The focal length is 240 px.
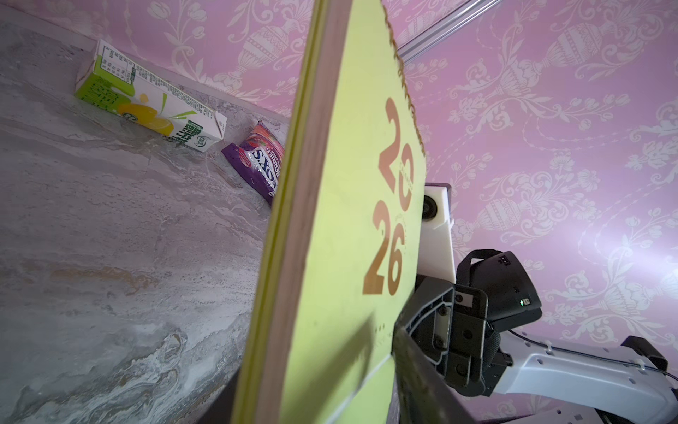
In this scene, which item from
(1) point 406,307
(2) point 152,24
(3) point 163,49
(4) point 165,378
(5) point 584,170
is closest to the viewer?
(1) point 406,307

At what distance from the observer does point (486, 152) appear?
631 mm

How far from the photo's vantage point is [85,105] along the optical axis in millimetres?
238

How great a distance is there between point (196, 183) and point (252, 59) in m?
0.259

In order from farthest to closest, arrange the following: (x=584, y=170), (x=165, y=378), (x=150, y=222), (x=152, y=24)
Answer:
(x=584, y=170), (x=152, y=24), (x=150, y=222), (x=165, y=378)

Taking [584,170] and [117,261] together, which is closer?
[117,261]

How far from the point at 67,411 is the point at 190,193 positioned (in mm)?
204

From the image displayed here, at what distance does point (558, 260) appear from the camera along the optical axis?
60.5 cm

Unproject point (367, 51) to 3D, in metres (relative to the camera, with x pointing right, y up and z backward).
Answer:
(0.009, 0.040, -0.065)

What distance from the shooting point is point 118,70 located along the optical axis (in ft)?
0.763

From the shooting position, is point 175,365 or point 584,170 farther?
point 584,170

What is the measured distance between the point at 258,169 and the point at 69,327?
0.885 ft

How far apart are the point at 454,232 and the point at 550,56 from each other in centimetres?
45.3

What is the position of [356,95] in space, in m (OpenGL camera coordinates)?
(0.005, 0.027, -0.061)

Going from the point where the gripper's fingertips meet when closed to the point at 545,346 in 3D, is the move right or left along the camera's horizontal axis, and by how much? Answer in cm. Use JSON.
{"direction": "right", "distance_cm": 24.6}

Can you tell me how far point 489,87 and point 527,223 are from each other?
0.346 m

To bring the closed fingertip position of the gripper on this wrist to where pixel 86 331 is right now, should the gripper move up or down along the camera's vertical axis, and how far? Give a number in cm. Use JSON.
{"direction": "down", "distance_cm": 3.6}

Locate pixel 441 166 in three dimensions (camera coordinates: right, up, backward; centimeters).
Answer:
(29.6, 11.0, -67.1)

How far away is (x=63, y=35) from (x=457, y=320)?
46.7cm

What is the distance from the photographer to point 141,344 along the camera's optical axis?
7.97 inches

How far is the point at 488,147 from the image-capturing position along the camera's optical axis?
62.8cm

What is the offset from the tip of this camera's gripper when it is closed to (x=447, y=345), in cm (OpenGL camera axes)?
(8.3, -4.5, -8.3)

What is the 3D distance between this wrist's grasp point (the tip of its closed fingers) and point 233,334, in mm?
234

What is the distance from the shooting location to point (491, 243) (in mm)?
651

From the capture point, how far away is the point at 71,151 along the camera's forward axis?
8.40 inches

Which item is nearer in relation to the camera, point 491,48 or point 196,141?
point 196,141

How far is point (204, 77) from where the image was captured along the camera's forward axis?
424 millimetres
